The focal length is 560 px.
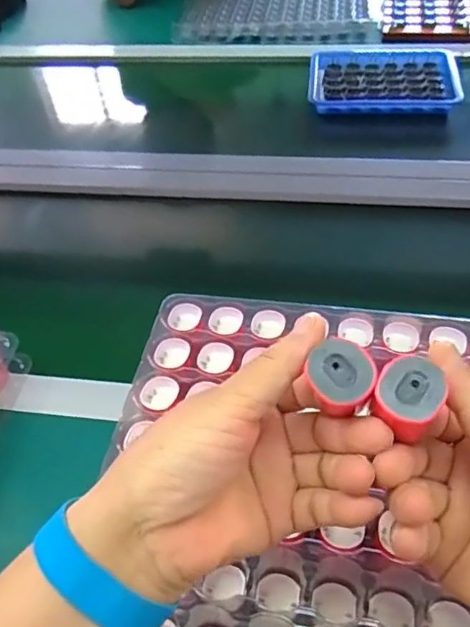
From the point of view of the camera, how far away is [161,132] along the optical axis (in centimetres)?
134.2

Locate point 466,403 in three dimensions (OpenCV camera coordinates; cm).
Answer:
(9.7, 3.8, 23.3)

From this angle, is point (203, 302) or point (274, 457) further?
point (203, 302)

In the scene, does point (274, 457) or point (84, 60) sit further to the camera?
point (84, 60)

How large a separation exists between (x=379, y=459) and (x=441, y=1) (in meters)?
1.01

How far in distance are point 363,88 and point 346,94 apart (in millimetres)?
29

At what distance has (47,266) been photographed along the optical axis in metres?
1.17

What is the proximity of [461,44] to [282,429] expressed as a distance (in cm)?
89.5

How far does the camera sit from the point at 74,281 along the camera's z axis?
1162 millimetres

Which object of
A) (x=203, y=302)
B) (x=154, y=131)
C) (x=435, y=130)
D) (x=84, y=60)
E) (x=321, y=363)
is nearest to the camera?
(x=321, y=363)

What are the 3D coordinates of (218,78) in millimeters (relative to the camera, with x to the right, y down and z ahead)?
(-41, -586, 1437)

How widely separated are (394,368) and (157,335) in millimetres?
258

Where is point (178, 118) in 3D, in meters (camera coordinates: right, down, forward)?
(-0.129, -0.445, 1.306)

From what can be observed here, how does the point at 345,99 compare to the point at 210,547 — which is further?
the point at 345,99

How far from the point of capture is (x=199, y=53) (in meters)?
1.00

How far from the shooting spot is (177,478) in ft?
0.71

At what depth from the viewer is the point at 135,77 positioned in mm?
1247

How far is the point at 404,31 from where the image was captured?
0.95m

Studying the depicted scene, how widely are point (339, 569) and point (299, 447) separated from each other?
0.451 ft

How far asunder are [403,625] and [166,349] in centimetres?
26.1

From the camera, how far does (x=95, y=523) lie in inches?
8.74

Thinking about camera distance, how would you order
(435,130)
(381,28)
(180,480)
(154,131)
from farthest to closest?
(154,131) > (381,28) > (435,130) > (180,480)

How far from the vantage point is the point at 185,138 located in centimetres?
135.0
